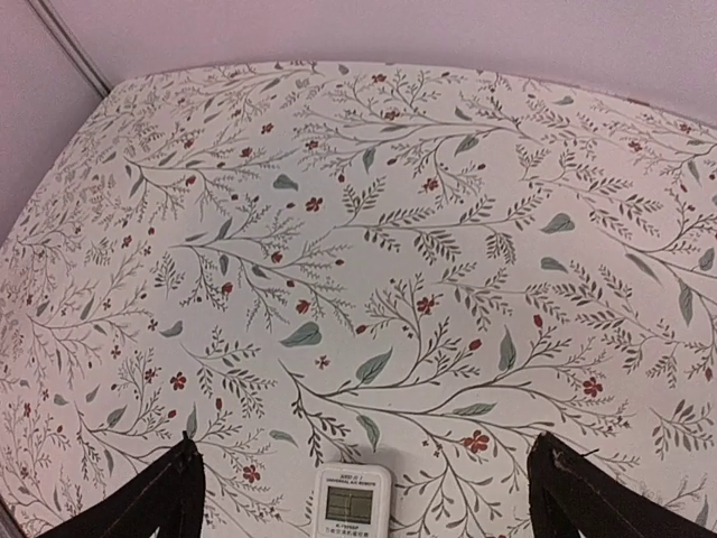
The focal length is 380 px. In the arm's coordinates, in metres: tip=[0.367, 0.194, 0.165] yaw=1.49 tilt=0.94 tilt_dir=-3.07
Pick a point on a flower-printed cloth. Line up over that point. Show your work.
Flower-printed cloth: pixel (411, 269)
Spot straight below the gripper: (414, 454)
Offset right in the picture: about 0.007 m
Offset up in the picture: about 0.139 m
Picture right, in the arm's axes = (cos(yaw), sin(yaw)) = (cos(1.49), sin(1.49)) = (0.081, 0.997)
Picture up, in the arm's axes = (-sin(yaw), cos(yaw)) = (-0.997, 0.081)
Move = offset right * picture right + offset up * picture up = 0.007 * (0.081, 0.997) + 0.139 * (-0.997, 0.081) = (-0.138, 0.018) m
Goal = tip + move = (0.367, 0.194) + (-0.138, 0.018) = (0.229, 0.212) m
Length of the move = sqrt((-0.138)^2 + 0.018^2) = 0.139 m
Lined up to begin with (within 0.02 m)? 0.139 >= 0.02, so no
